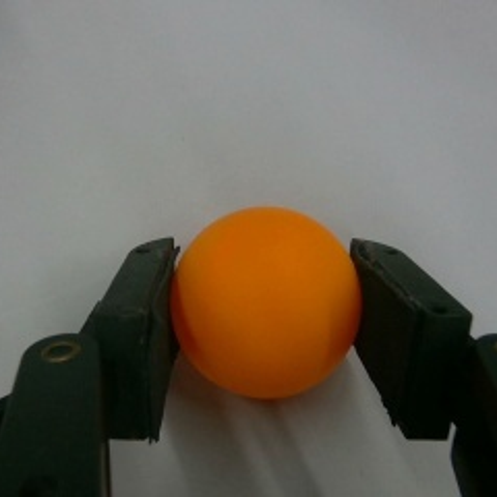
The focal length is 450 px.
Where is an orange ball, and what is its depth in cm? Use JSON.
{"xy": [266, 284], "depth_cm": 6.8}
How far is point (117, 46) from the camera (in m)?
0.142
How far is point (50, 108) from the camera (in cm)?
13.1
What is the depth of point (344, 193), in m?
0.130
